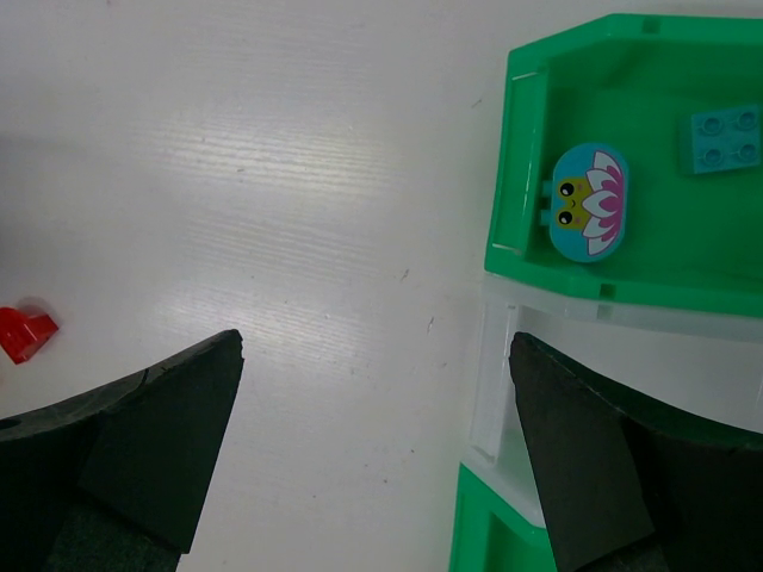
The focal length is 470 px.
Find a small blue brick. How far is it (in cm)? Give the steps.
Location: (719, 140)
Edges: (716, 111), (725, 170)
Size in the image = sqrt((725 - 716)^2 + (170 - 111)^2) = 60 px
Physical size: about 3.1 cm
Depth = focal length * physical size / size in the image = 470 * 3.1 / 60 = 24.3 cm
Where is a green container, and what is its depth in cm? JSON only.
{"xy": [615, 80], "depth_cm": 24.6}
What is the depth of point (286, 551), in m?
0.366
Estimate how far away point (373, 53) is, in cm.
29.0
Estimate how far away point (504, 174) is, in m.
0.255
